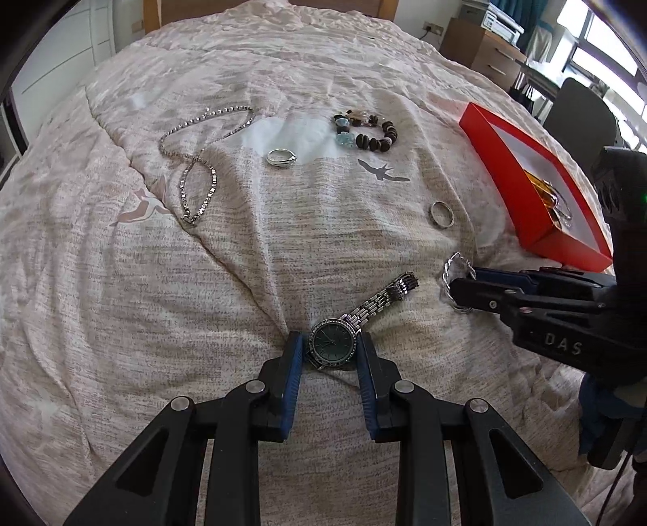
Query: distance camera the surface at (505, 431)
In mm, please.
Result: around 49 millimeters
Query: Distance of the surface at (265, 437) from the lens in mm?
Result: around 64 millimeters
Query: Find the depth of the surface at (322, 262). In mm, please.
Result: around 123 millimeters
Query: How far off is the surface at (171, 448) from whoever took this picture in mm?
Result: around 45 millimeters
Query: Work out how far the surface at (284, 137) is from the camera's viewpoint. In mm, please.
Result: around 163 millimeters
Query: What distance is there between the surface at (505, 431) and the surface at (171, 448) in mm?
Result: around 95 millimeters
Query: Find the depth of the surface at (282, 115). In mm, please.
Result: around 179 millimeters
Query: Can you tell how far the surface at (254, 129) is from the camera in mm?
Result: around 162 millimeters
